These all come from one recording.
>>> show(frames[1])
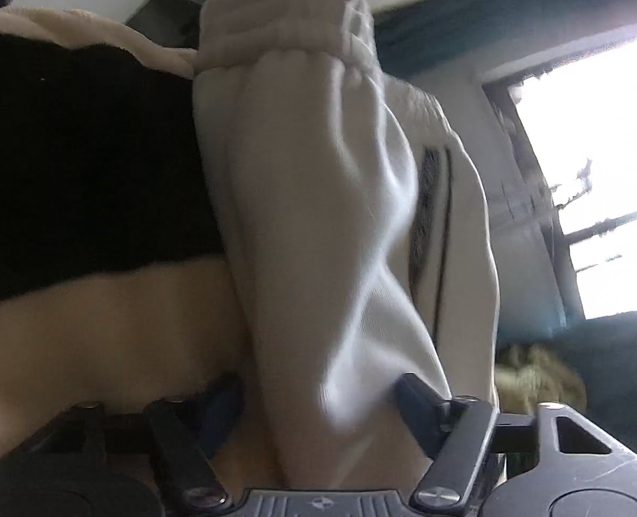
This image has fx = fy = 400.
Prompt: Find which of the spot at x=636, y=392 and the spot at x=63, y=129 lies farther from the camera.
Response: The spot at x=636, y=392

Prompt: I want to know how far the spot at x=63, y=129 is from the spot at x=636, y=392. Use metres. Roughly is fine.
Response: 1.8 m

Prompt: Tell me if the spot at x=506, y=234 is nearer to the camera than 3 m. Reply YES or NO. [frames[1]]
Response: YES

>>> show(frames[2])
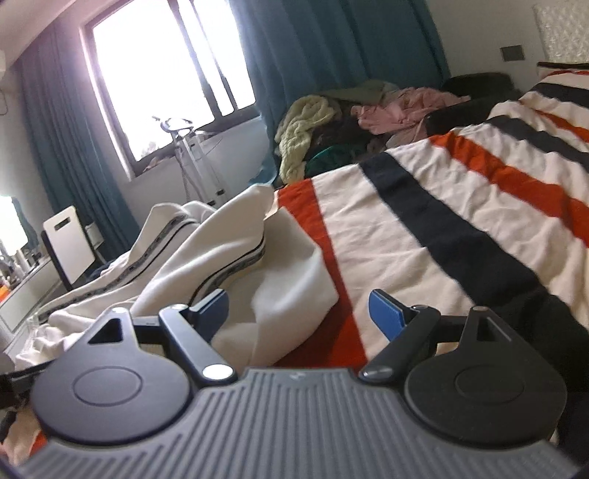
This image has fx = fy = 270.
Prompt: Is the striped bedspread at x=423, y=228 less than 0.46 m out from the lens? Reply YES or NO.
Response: YES

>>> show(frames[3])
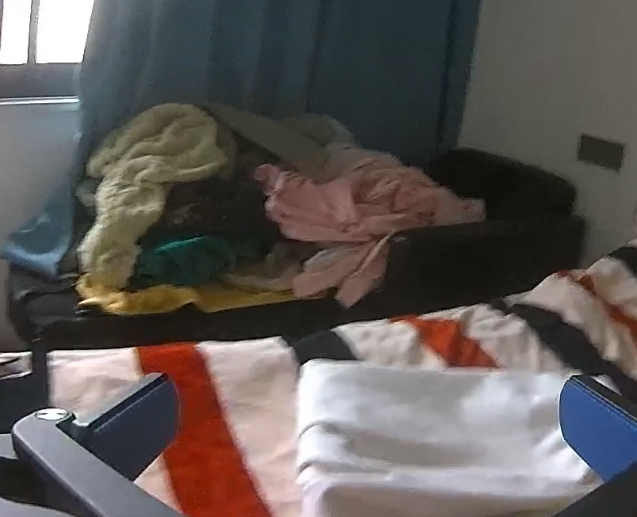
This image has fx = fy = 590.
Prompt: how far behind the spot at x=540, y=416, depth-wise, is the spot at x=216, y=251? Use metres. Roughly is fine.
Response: 0.8 m

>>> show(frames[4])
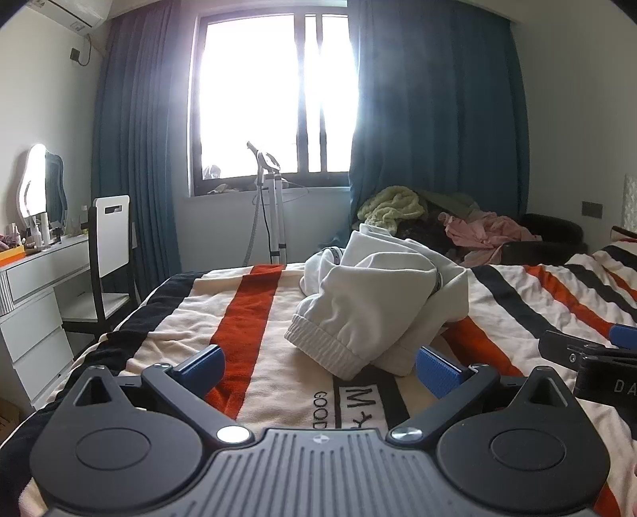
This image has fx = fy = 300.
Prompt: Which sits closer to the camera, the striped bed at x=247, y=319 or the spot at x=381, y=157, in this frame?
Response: The striped bed at x=247, y=319

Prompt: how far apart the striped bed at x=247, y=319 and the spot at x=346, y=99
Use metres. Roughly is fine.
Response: 1.7 m

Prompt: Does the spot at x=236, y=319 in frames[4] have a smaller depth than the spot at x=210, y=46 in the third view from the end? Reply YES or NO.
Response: YES

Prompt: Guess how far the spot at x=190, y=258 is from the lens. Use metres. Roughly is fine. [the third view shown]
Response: 1.4 m

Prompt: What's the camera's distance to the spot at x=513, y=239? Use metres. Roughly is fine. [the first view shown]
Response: 1.4 m

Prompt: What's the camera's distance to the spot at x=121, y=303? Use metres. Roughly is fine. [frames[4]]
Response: 1.3 m

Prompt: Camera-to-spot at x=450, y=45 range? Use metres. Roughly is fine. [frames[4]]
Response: 1.4 m

